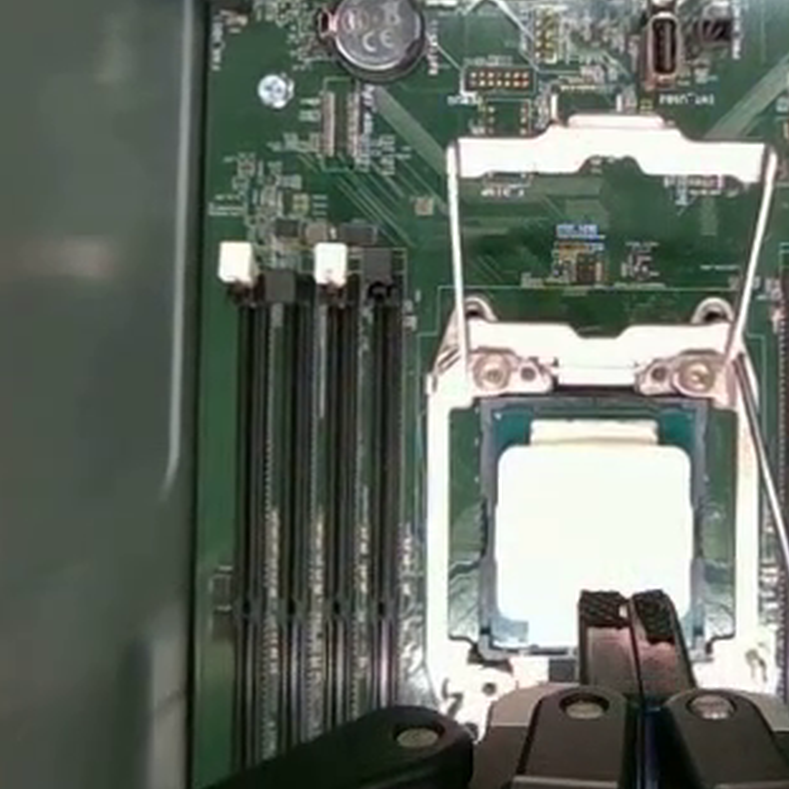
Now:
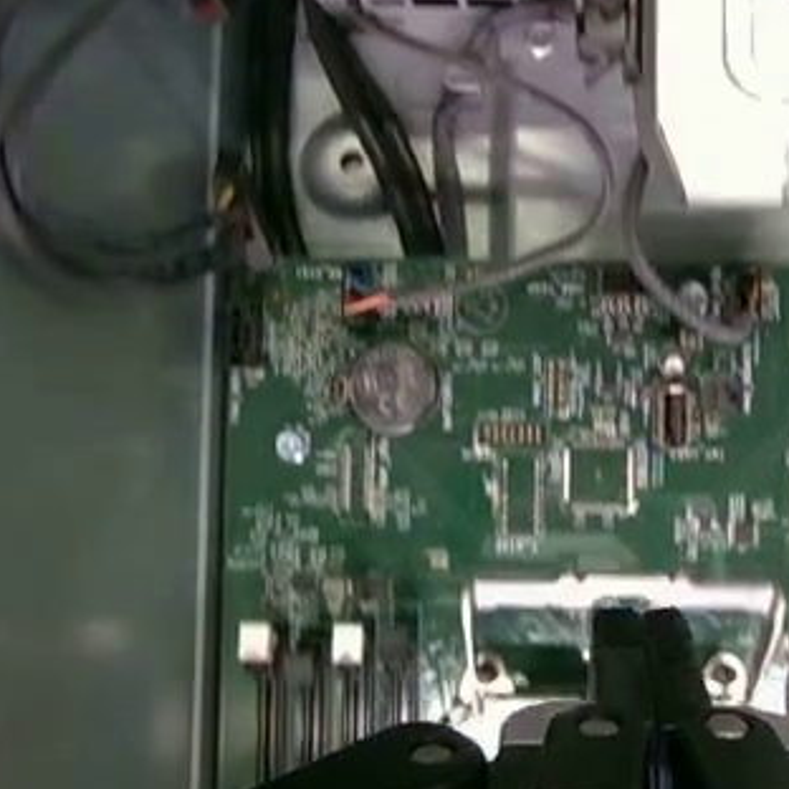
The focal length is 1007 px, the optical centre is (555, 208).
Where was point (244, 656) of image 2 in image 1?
[224, 278]
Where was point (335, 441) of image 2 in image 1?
[318, 88]
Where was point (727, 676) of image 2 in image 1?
[715, 318]
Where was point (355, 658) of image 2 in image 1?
[339, 283]
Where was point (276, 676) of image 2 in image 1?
[259, 305]
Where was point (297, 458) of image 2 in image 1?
[279, 104]
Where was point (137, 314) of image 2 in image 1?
out of view
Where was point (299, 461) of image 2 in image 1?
[282, 107]
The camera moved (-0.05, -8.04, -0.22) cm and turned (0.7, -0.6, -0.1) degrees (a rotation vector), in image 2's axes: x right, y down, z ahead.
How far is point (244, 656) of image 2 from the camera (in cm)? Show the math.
Match in image 1: (224, 278)
Lens distortion: small
With the camera's turn undone = (224, 278) rotated by (-0.7, 0.6, 0.1) degrees = (235, 290)
Shift in y = 290 - 656 = -366 px
Pixels from centre = 290 - 208 = 82 px
Depth = (focal length * move down - pixels from centre * move ahead) / shift = (1007 * (-8.04) - 82 * (-0.22)) / (-366) = (-8096.28 - (-18.04)) / (-366) = -8078.24 / (-366) = 22.1 cm
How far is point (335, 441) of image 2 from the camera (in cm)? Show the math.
Match in image 1: (318, 88)
Lens distortion: small
With the camera's turn undone = (318, 88) rotated by (-0.7, 0.6, 0.1) degrees = (330, 100)
Shift in y = 100 - 441 = -341 px
Pixels from centre = 100 - 208 = -108 px
Depth = (focal length * move down - pixels from centre * move ahead) / shift = (1007 * (-8.04) - (-108) * (-0.22)) / (-341) = (-8096.28 - 23.76) / (-341) = -8120.04 / (-341) = 23.8 cm
